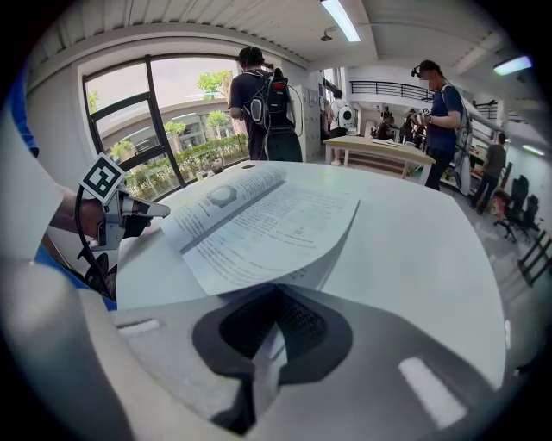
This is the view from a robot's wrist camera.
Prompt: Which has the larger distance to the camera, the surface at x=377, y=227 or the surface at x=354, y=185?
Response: The surface at x=354, y=185

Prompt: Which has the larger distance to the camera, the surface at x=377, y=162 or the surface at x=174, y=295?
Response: The surface at x=377, y=162

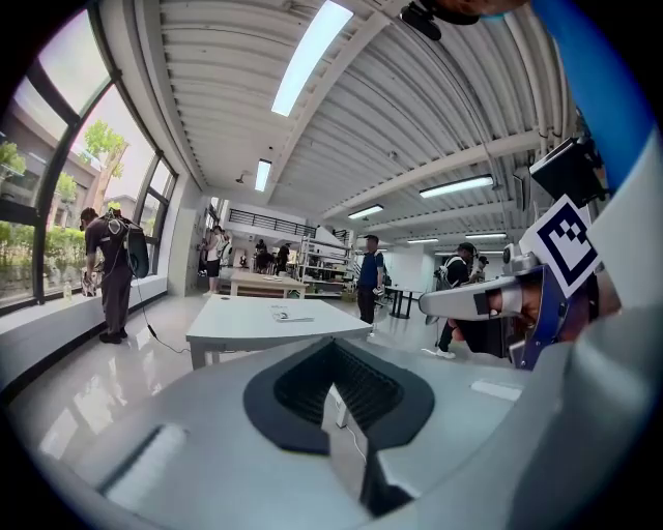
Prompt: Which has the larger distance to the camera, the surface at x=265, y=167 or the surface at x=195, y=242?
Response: The surface at x=195, y=242

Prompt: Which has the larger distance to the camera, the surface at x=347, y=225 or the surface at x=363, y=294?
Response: The surface at x=347, y=225

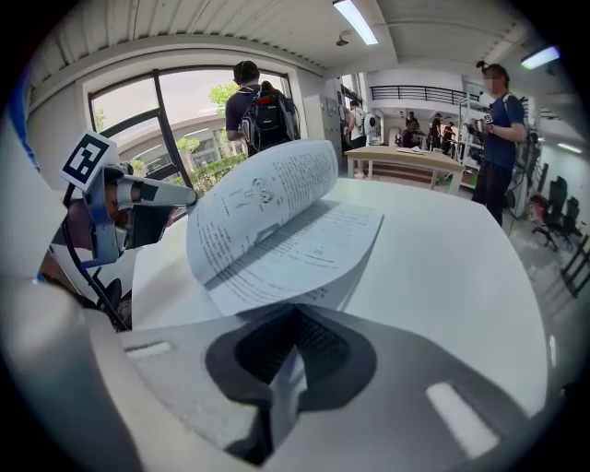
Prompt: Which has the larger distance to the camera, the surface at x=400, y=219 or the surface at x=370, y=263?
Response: The surface at x=400, y=219

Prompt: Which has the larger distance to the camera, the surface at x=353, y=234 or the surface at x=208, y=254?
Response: The surface at x=353, y=234

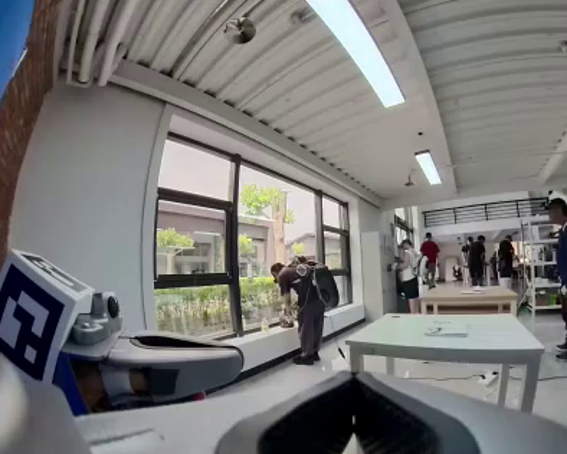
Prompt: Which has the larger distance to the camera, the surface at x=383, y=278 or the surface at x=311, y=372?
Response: The surface at x=383, y=278

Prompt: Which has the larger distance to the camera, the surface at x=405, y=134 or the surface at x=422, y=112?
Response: The surface at x=405, y=134

